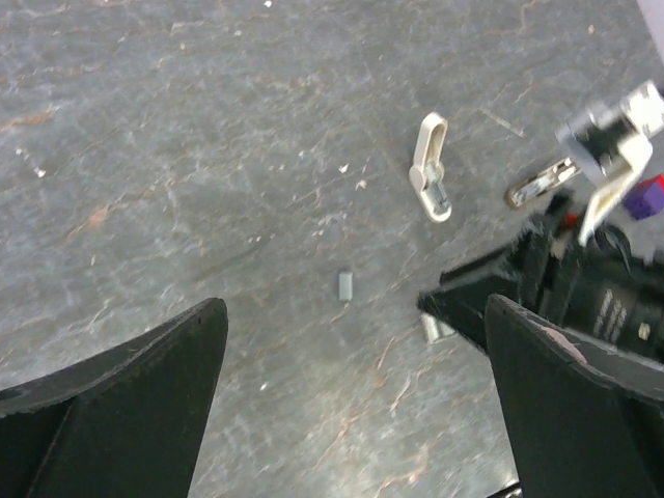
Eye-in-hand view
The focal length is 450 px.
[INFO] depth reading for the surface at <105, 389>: 3.1 inches
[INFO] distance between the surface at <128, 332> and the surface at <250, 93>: 10.0 inches
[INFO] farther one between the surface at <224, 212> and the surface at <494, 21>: the surface at <494, 21>
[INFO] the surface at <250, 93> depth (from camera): 18.0 inches
